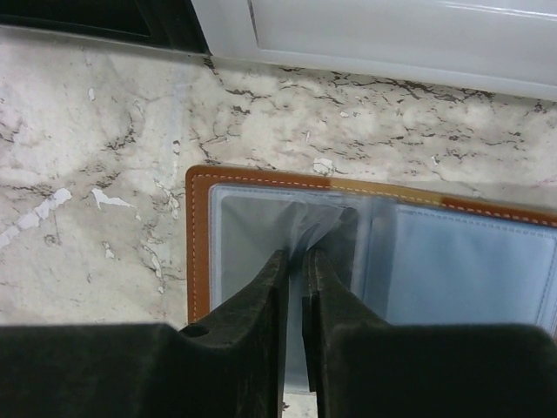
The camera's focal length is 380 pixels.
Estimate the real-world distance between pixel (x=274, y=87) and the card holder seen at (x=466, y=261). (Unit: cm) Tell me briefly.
approx 9.9 cm
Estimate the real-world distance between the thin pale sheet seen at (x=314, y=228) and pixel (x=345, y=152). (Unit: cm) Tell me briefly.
approx 3.2 cm
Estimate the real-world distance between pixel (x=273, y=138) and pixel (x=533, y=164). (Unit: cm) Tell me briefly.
approx 9.7 cm
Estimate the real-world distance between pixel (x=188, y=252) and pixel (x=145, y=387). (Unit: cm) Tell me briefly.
approx 14.1 cm
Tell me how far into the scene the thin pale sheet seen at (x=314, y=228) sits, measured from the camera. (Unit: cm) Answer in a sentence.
The depth is 14.9 cm.
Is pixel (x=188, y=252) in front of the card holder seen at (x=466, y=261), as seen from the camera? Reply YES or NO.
NO
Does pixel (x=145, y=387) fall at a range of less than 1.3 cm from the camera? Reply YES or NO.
NO
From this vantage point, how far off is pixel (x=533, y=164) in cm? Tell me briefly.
12.8 cm or so.
